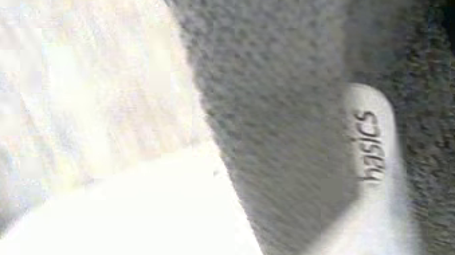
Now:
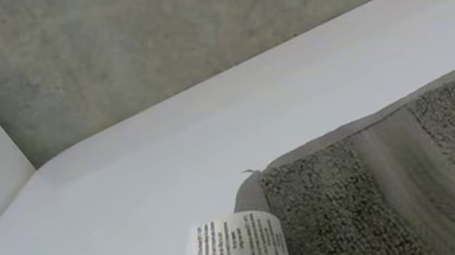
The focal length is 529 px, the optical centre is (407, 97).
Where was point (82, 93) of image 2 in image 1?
[55, 164]
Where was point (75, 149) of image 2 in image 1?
[42, 219]
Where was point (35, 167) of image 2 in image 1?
out of view
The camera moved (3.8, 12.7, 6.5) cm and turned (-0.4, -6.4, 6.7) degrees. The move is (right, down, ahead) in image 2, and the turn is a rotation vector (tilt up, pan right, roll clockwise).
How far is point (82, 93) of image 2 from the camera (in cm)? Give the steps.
In image 1: (55, 164)
Lens distortion: too large to triangulate
Estimated depth ~ 60.7 cm
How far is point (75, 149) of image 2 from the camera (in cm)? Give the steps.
In image 1: (42, 219)
Lens distortion: too large to triangulate
Estimated depth ~ 59.8 cm
